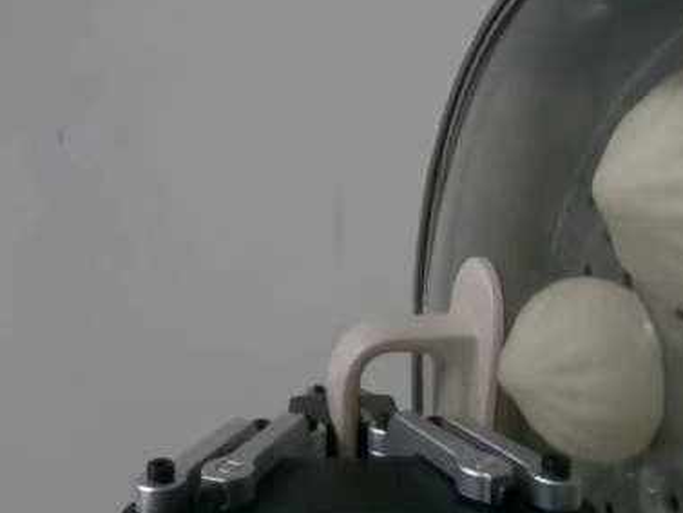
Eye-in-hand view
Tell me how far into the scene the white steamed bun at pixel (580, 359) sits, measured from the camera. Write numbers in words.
twenty-three centimetres
